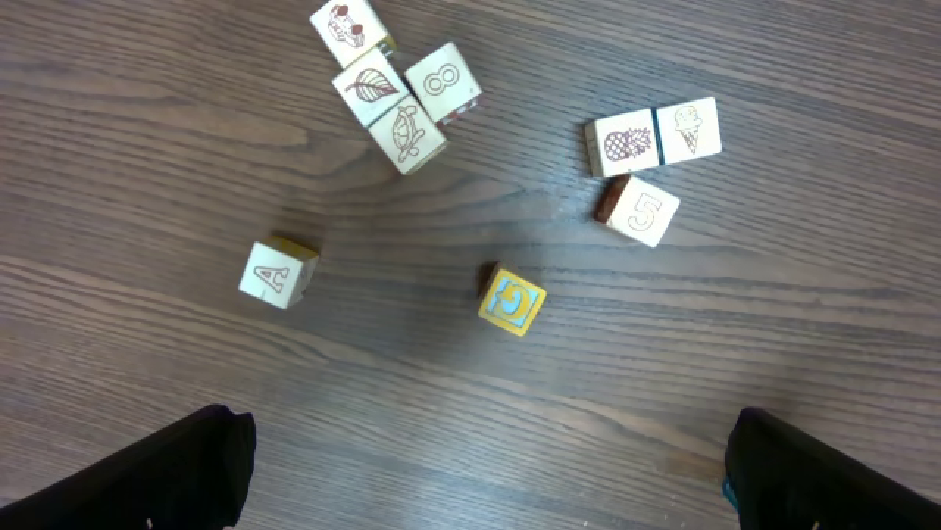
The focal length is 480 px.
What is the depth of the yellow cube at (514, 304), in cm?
26.2
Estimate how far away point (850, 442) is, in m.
0.307
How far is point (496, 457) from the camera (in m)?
0.315
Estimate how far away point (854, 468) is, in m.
0.069
